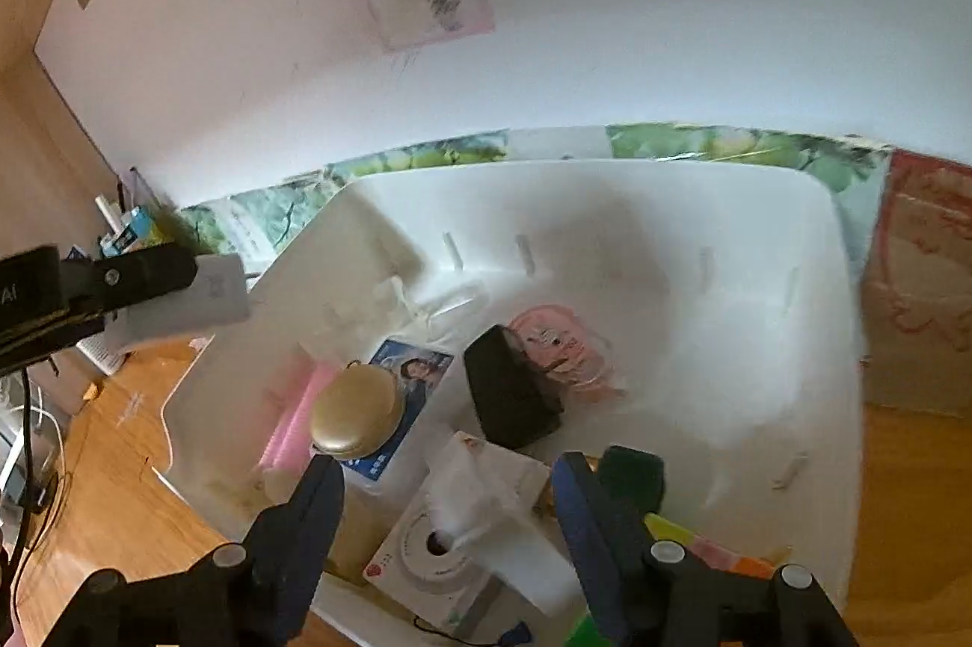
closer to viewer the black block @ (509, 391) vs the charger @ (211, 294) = charger
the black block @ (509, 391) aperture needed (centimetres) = 3.8
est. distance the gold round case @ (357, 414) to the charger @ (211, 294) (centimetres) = 9.7
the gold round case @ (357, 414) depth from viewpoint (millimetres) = 221
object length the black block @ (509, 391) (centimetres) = 5.8
